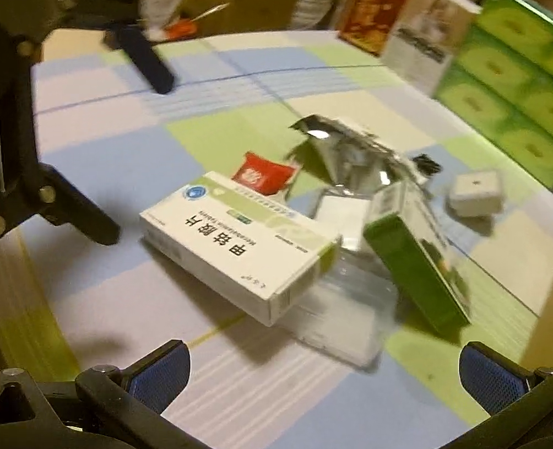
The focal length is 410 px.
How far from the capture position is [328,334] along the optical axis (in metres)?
0.271

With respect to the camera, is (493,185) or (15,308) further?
(493,185)

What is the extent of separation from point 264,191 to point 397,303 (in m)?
0.138

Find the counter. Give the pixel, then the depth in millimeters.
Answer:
(104, 128), 366 millimeters

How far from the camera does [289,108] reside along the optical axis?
49.3 cm

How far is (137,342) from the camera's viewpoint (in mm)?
228

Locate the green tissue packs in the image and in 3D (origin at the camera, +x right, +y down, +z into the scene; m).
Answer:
(530, 85), at (0.388, -0.224, 0.530)

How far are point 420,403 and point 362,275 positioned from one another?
11.3cm

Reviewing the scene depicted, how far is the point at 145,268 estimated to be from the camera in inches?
10.55

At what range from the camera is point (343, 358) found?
260 millimetres

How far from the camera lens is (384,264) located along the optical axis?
29.4 cm

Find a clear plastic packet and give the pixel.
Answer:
(342, 320)

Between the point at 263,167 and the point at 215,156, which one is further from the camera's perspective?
the point at 215,156

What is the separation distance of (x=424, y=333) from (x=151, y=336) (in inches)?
7.83

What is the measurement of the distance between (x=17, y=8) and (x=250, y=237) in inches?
7.13

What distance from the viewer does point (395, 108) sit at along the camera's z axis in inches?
23.16

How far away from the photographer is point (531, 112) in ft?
1.789

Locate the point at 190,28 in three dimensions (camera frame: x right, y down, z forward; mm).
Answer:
(-274, -597, 1149)

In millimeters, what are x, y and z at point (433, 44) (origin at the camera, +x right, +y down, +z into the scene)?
(262, -315, 627)

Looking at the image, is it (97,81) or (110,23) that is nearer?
(110,23)
